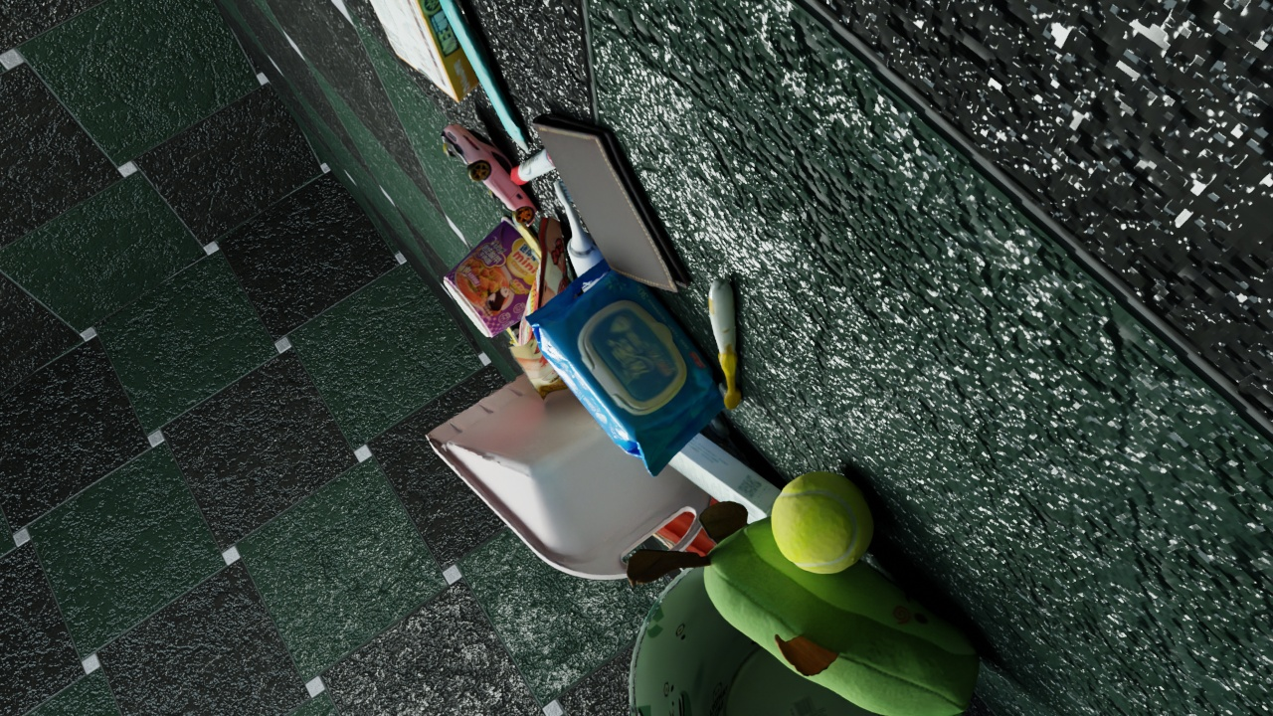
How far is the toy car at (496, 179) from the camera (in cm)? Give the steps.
Opposite edges: (444, 127), (536, 212)
Physical span ≈ 11.1 cm
Apparent span = √((536 − 444)² + (212 − 127)²) = 125 px
Focal length ≈ 910 px
Depth = focal length × physical span ÷ apparent span = 910 × 11.1 ÷ 125 = 80.8 cm
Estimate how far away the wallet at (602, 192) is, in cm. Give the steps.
Opposite edges: (565, 117), (661, 289)
Physical span ≈ 13.0 cm
Apparent span = √((661 − 565)² + (289 − 117)²) = 197 px
Depth = focal length × physical span ÷ apparent span = 910 × 13.0 ÷ 197 = 60.1 cm
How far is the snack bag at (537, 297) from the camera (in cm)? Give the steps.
Opposite edges: (542, 218), (538, 393)
Physical span ≈ 16.7 cm
Apparent span = √((542 − 538)² + (393 − 218)²) = 175 px
Depth = focal length × physical span ÷ apparent span = 910 × 16.7 ÷ 175 = 86.8 cm
